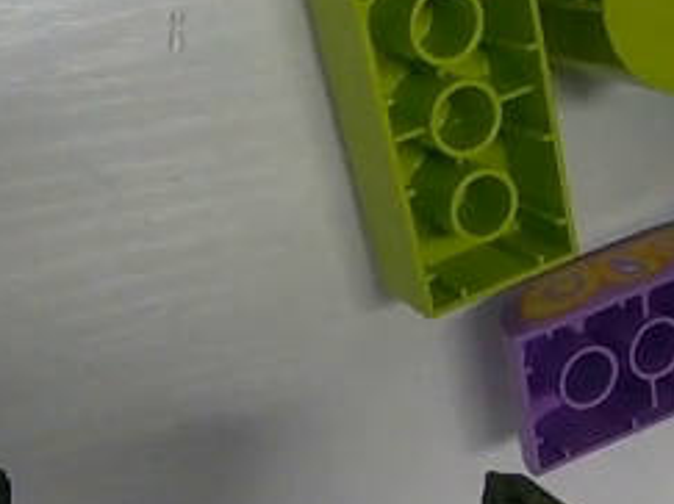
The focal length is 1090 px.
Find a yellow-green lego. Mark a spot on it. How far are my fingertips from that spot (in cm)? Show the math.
Where the fingertips would meet: at (239, 495), depth ~ 14.9 cm
Yellow-green lego: at (425, 18), depth ~ 18.2 cm
Forward = object depth - fingertip depth = 18.2 - 14.9 = 3.3 cm
Right of the fingertips ~ 3.0 cm
Down from the fingertips ~ -7.6 cm
Total distance = sqrt(forward**2 + right**2 + down**2) = sqrt(3.3**2 + 3.0**2 + (-7.6)**2) = 8.8 cm
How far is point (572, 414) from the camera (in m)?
0.22
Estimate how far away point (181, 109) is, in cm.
18.7
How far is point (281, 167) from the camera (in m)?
0.20
